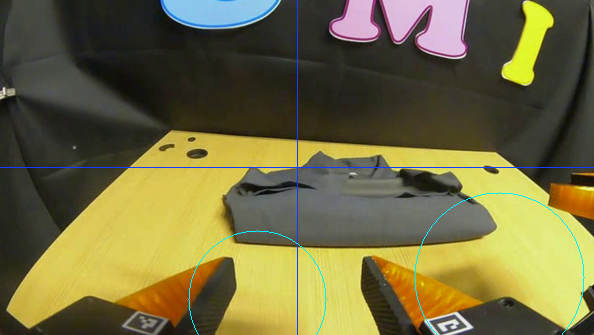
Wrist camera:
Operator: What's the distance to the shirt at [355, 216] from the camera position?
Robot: 44.4 cm
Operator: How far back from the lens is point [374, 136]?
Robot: 72.1 cm
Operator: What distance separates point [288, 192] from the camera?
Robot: 47.5 cm
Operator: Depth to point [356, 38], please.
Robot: 51.7 cm
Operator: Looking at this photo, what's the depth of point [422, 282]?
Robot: 11.9 cm
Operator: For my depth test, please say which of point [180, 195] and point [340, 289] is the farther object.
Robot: Point [180, 195]
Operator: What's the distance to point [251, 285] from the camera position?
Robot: 33.5 cm
